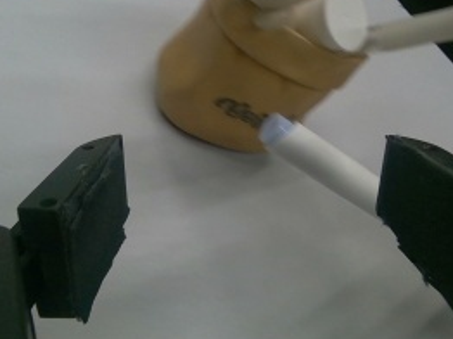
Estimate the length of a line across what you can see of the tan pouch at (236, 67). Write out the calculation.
Physical size: about 7.2 cm
Edges: (181, 31), (305, 113)
Size in the image = sqrt((305 - 181)^2 + (113 - 31)^2) = 149 px
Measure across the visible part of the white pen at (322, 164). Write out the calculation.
Physical size: about 1.1 cm
Edges: (314, 177), (333, 148)
Size in the image = sqrt((333 - 314)^2 + (177 - 148)^2) = 35 px
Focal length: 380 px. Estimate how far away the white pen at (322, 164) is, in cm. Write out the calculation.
Depth = focal length * physical size / size in the image = 380 * 1.1 / 35 = 11.9 cm
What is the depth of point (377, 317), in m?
0.191
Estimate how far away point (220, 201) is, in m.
0.185
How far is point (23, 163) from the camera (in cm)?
14.9
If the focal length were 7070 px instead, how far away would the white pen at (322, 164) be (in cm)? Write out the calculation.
Depth = focal length * physical size / size in the image = 7070 * 1.1 / 35 = 222.2 cm
